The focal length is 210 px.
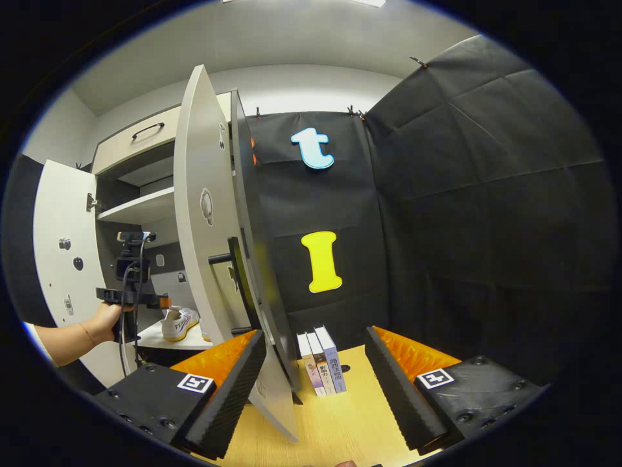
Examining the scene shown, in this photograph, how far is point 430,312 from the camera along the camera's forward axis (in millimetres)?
753

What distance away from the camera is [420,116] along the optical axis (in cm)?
65.1

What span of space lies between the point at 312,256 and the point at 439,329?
2.354 ft

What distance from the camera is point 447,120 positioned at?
0.528 meters

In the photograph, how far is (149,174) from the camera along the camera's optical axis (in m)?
0.573

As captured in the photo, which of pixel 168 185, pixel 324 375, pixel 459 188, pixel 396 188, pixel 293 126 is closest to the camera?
pixel 324 375

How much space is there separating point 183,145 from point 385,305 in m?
1.177

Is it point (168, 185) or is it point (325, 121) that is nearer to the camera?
point (168, 185)

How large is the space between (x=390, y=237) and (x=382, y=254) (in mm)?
118

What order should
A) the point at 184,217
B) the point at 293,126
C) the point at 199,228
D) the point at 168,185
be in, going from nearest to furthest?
the point at 184,217 < the point at 199,228 < the point at 168,185 < the point at 293,126

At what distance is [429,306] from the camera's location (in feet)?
2.491

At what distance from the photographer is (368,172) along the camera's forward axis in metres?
1.081

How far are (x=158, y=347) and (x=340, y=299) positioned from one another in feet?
2.807

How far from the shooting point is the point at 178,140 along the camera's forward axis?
0.178 meters

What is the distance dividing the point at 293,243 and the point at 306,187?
317 millimetres

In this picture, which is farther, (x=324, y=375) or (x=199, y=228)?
(x=324, y=375)

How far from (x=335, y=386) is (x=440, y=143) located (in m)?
1.036

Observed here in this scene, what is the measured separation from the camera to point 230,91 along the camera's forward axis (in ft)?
1.469

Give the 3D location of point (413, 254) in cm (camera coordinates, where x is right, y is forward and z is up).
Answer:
(46.4, 86.2, -10.6)

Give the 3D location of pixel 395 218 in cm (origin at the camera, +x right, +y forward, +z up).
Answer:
(41.4, 95.9, 8.3)

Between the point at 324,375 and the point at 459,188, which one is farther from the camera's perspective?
the point at 459,188

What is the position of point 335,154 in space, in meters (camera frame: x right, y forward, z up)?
(0.135, 1.055, 0.491)

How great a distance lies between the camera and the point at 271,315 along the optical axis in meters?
0.423
